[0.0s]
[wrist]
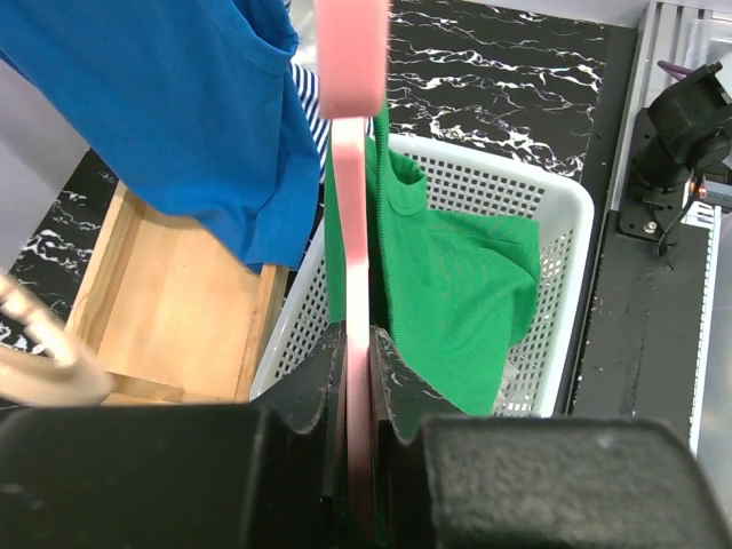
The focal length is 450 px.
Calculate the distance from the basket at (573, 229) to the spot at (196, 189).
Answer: 43.6 centimetres
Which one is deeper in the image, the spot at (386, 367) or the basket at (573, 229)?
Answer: the basket at (573, 229)
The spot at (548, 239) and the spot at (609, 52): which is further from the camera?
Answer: the spot at (609, 52)
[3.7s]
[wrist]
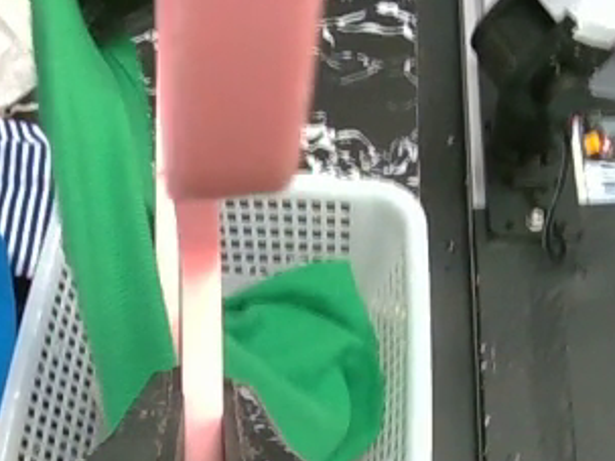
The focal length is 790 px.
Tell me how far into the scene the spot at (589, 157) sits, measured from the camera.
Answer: 68.0 centimetres
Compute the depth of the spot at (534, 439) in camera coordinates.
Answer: 56.3 centimetres
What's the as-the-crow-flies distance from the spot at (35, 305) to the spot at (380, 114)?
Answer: 35.4 centimetres
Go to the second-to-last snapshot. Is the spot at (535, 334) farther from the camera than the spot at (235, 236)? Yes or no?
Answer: no
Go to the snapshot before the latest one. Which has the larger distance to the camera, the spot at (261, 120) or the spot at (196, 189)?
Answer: the spot at (196, 189)
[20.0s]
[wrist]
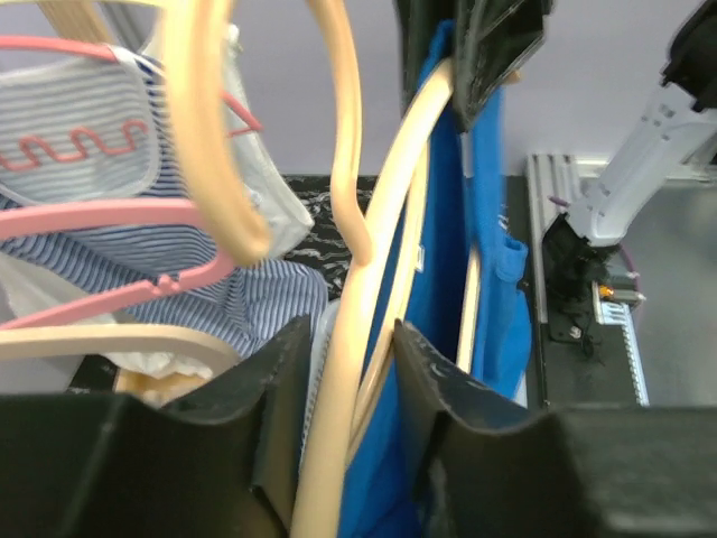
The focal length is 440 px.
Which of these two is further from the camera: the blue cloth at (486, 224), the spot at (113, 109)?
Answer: the spot at (113, 109)
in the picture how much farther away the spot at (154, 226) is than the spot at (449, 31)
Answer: 31.6 centimetres
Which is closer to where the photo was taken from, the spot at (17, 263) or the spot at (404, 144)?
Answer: the spot at (404, 144)
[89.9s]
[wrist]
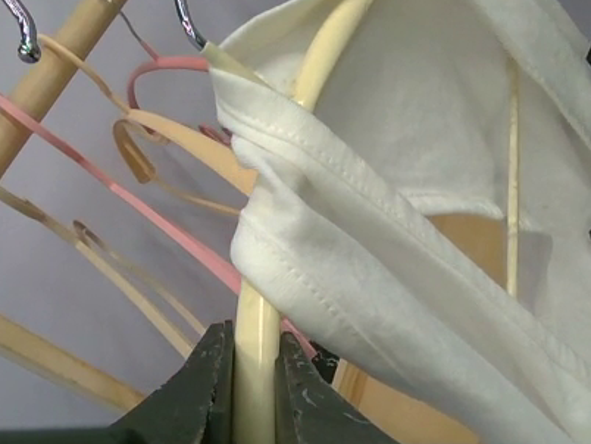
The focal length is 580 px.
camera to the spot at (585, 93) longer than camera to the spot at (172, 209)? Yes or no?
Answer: no
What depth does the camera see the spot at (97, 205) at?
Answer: 71.1 centimetres
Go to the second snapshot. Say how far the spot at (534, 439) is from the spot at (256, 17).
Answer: 53.7 centimetres
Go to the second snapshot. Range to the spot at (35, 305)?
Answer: 52.1 centimetres
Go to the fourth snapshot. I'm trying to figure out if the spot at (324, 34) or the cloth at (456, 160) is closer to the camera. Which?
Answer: the spot at (324, 34)
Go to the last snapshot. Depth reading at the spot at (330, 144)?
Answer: 14.7 centimetres
